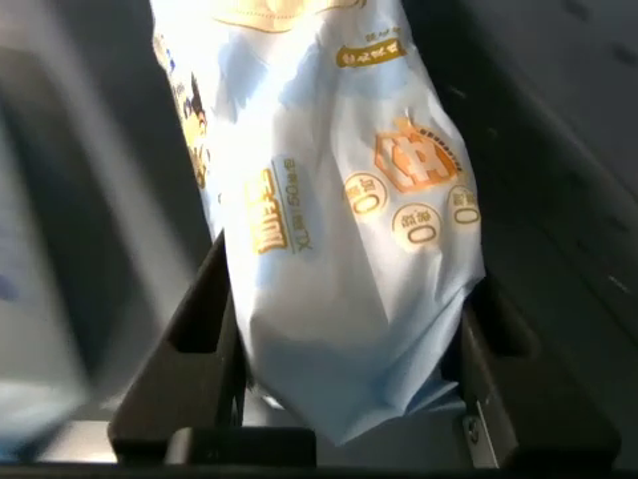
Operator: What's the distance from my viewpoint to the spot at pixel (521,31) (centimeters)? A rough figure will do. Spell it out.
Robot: Twenty centimetres
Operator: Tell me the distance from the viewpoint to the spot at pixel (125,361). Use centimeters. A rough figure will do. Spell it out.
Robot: Nineteen centimetres
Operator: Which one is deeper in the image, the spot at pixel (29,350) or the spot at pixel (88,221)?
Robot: The spot at pixel (88,221)
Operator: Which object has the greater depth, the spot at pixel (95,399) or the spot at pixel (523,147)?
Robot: The spot at pixel (523,147)
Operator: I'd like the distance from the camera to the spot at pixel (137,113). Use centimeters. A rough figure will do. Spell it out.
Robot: Twenty-three centimetres
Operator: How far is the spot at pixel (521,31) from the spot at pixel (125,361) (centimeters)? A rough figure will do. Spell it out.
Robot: Twenty-three centimetres
